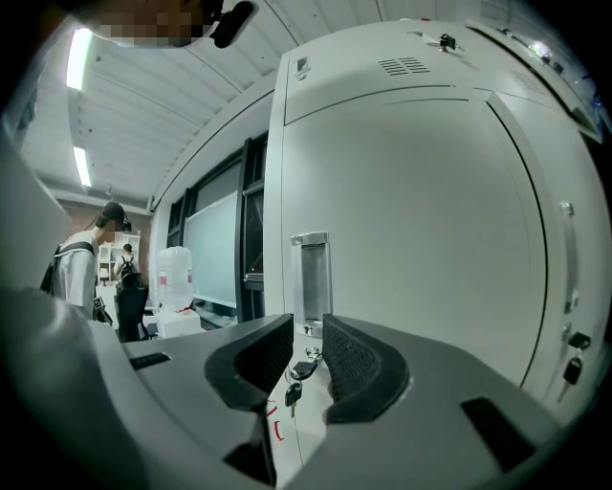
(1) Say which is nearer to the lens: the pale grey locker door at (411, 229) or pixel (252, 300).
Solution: pale grey locker door at (411, 229)
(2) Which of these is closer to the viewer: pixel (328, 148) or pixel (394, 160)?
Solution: pixel (394, 160)
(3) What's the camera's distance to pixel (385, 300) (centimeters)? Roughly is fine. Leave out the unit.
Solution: 11
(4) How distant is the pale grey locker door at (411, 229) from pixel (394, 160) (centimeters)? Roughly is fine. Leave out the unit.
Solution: 7
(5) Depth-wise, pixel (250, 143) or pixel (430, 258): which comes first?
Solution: pixel (430, 258)
